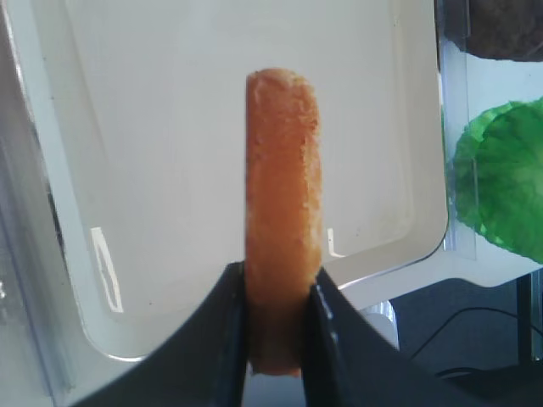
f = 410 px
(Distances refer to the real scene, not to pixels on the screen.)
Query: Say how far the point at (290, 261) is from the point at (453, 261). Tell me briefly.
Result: Estimated: 0.29 m.
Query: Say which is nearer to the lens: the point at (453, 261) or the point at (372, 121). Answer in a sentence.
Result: That's the point at (372, 121).
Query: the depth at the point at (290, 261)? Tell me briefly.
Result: Approximately 0.09 m.
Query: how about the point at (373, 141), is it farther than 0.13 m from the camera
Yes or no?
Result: Yes
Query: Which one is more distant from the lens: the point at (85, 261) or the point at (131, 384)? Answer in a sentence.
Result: That's the point at (85, 261).
